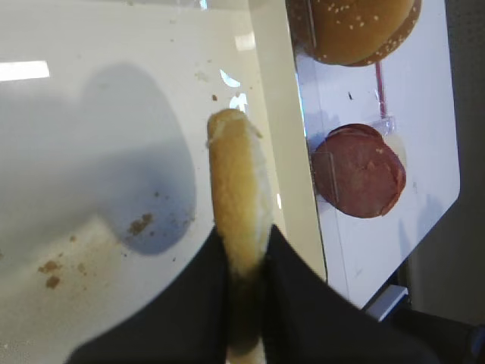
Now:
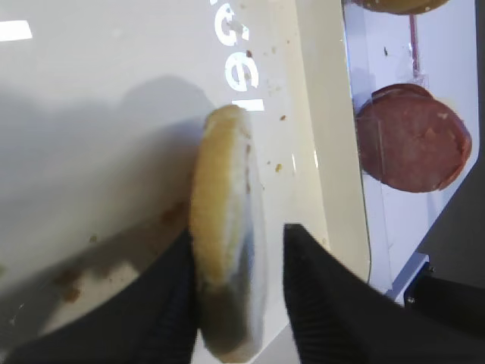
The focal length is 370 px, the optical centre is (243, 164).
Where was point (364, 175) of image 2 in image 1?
[323, 203]
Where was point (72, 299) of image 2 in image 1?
[53, 285]
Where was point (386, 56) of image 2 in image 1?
[351, 100]
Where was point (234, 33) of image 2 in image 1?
[201, 81]
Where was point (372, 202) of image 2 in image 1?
[328, 225]
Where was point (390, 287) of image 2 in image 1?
hidden
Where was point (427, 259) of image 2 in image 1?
[406, 292]
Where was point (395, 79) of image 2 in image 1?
[361, 119]
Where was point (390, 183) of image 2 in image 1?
[343, 209]
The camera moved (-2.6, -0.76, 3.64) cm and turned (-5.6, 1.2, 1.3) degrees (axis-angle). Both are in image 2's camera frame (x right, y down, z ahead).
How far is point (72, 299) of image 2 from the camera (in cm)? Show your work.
In image 1: (53, 285)
Lens distortion: small
With the camera's turn undone = (53, 285) rotated by (5.6, -1.2, -1.3) degrees = (51, 251)
Shift in y = 251 - 299 = -48 px
Pixels from centre = 251 - 164 = 87 px
Depth = (focal length · move down - pixels from centre · move ahead) / shift = (370 · (-0.76) - 87 · 3.64) / (-48) = (-281.2 - 316.68) / (-48) = -597.88 / (-48) = 12.5 cm
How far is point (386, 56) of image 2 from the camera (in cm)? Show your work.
In image 1: (351, 100)
Lens distortion: small
With the camera's turn undone = (351, 100) rotated by (5.6, -1.2, -1.3) degrees = (343, 60)
Shift in x = 343 - 386 = -43 px
Pixels from centre = 343 - 243 = 100 px
Depth = (focal length · move right - pixels from centre · move ahead) / shift = (370 · (-2.6) - 100 · 3.64) / (-43) = (-962 - 364) / (-43) = -1326 / (-43) = 30.8 cm
